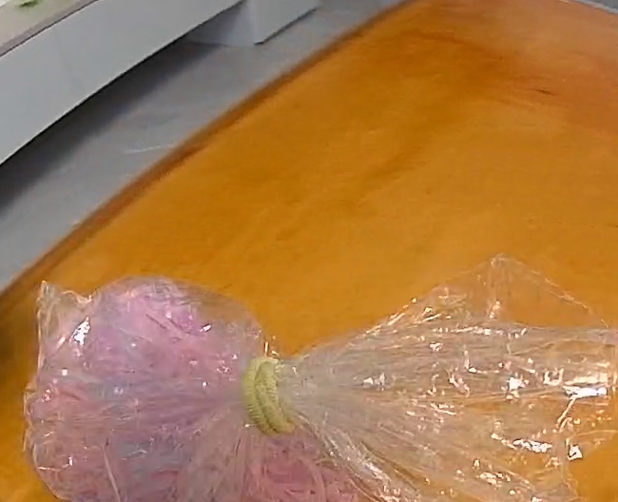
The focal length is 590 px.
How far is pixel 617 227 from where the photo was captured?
11.34 inches

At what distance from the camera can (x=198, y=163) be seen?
34.3 cm

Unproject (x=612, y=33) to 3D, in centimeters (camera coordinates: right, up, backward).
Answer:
(31.9, 24.0, -52.1)

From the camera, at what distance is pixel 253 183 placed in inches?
12.72

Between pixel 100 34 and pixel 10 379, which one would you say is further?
pixel 100 34

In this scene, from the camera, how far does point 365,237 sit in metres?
0.284

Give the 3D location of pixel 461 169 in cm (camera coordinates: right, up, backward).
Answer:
(8.7, 4.9, -32.6)

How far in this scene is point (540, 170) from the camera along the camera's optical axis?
1.066ft

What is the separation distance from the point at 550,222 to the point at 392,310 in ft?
0.366

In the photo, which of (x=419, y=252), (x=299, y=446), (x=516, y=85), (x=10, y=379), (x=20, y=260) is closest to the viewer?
(x=299, y=446)

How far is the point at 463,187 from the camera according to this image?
313mm

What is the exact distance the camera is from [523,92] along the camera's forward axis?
1.315 feet

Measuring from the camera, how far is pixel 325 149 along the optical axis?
13.61 inches

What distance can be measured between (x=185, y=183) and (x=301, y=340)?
5.28 inches

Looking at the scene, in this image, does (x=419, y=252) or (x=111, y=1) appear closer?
(x=419, y=252)

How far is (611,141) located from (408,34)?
0.675 feet

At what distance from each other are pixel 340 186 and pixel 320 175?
16 millimetres

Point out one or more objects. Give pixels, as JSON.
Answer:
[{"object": "bag", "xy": [195, 396]}]
